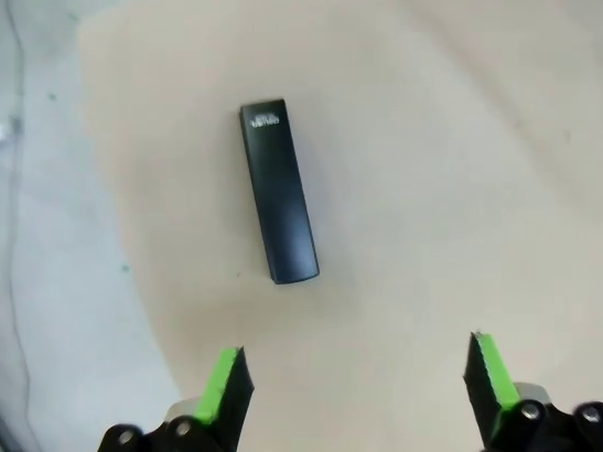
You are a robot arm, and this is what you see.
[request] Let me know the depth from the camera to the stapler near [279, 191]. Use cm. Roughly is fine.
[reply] 23
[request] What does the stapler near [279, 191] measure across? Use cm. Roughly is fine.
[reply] 3
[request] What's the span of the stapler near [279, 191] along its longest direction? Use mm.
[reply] 110
